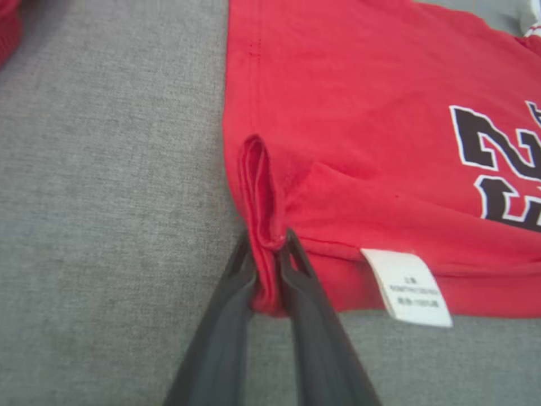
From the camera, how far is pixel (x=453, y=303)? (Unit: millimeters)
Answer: 131 mm
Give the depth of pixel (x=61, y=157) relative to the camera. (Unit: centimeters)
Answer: 11.6 cm
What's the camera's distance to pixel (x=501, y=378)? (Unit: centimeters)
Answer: 12.8 cm
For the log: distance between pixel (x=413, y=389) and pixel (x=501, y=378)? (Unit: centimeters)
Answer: 5.3 cm
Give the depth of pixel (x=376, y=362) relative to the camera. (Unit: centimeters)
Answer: 11.8 cm
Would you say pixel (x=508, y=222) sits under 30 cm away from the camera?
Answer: yes
